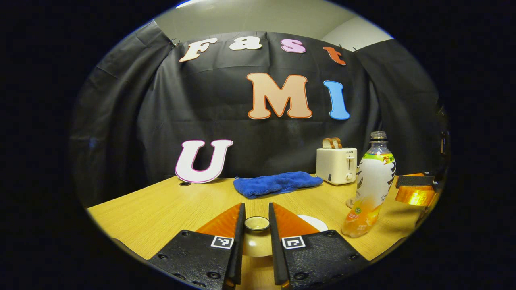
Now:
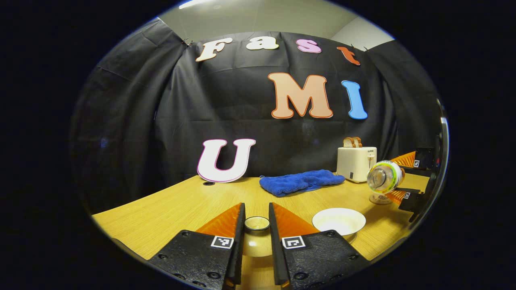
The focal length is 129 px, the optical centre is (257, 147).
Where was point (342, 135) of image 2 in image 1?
[322, 136]
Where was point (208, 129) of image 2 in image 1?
[187, 130]
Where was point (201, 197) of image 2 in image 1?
[174, 197]
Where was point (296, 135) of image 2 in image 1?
[274, 136]
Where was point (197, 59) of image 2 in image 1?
[181, 59]
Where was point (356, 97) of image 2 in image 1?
[338, 97]
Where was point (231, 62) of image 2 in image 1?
[212, 62]
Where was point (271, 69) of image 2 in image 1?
[251, 69]
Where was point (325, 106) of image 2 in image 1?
[305, 107]
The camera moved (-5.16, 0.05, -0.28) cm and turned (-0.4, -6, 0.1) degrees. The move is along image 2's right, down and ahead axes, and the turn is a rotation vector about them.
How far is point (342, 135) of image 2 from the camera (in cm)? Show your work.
Same point in image 1: (322, 136)
Lens distortion: too large to triangulate
Estimated depth ≈ 61.0 cm
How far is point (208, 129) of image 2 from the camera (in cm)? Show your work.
Same point in image 1: (187, 130)
Lens distortion: too large to triangulate
Estimated depth ≈ 67.1 cm
